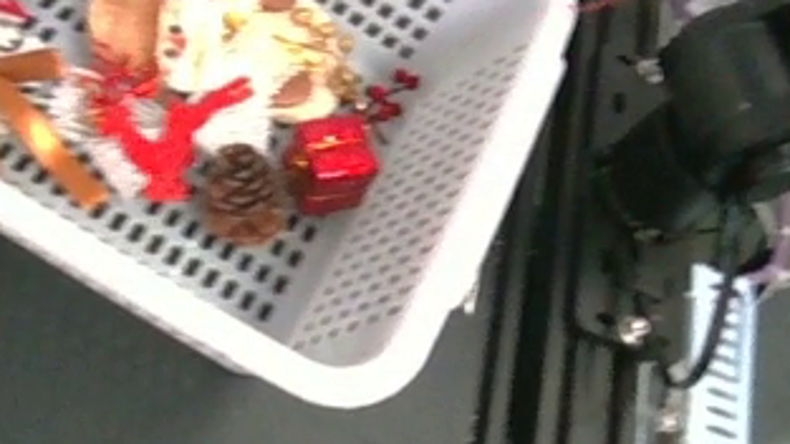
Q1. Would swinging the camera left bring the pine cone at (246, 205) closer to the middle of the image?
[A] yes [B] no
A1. [A] yes

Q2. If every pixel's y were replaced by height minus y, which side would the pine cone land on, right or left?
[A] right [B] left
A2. [B] left

